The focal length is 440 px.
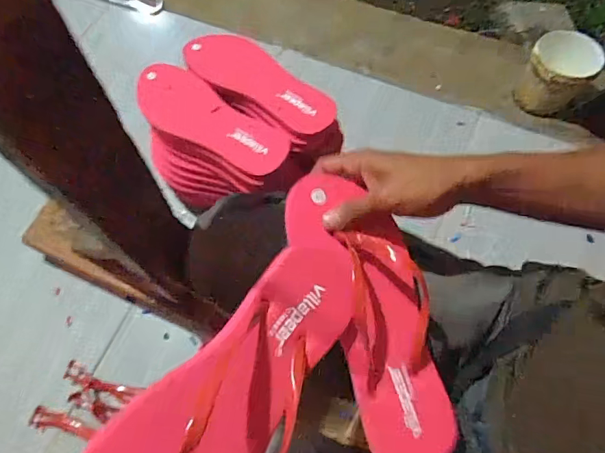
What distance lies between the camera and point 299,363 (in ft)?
1.04

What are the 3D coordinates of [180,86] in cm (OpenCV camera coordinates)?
(-17.2, -19.7, 60.8)

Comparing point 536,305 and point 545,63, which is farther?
point 545,63

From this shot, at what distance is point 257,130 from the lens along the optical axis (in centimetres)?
59.4

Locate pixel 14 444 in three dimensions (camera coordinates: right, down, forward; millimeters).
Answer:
(-503, 380, 742)

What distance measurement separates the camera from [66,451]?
2.468 feet

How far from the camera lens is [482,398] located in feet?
1.30

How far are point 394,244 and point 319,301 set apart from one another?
0.09 meters

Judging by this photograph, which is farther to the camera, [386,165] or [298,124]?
[298,124]

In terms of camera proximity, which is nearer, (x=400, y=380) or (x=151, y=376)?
(x=400, y=380)

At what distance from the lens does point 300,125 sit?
591 mm

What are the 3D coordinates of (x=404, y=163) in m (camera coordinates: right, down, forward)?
(0.081, -0.051, 0.354)

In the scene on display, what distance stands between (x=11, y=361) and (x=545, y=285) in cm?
89.5

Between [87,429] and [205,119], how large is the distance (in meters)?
0.46

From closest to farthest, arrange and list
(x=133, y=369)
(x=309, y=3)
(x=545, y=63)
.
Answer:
(x=133, y=369) → (x=545, y=63) → (x=309, y=3)

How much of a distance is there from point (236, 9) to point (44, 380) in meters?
0.95

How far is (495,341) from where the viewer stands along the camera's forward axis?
1.345 ft

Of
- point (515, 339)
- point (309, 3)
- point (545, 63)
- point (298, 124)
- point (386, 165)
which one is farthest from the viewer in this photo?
point (309, 3)

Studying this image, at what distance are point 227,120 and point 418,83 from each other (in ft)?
2.23

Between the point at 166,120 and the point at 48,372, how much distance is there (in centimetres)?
57.6

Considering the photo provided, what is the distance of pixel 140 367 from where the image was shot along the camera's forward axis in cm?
65.3

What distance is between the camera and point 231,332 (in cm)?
30.2

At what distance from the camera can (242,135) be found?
58.9 centimetres
